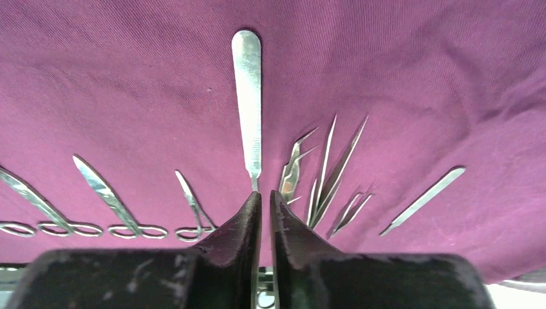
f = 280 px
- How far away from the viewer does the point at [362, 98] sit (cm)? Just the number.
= 13.0
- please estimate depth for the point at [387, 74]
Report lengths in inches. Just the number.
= 4.7
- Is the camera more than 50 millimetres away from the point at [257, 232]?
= yes
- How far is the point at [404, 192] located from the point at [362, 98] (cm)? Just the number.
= 10.9
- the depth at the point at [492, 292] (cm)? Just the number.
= 38.8
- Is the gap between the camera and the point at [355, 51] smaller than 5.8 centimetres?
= no
